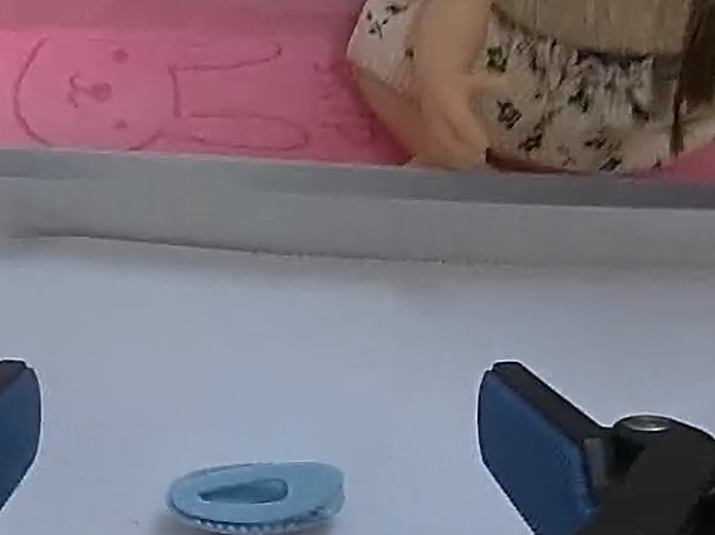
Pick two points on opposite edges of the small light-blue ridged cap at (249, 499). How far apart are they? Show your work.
Actual size ~ 4.0 cm
Edges: (167, 499), (343, 499)
Size in the image = 343 - 167 = 176 px
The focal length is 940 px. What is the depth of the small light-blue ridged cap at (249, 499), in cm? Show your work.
Depth = focal length * actual size / size in the image = 940 * 4.0 / 176 = 21.4 cm
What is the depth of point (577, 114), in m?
0.341
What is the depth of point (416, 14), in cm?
32.6
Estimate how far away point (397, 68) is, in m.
0.319
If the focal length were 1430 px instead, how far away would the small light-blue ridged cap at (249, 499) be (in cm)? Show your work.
Depth = focal length * actual size / size in the image = 1430 * 4.0 / 176 = 32.5 cm
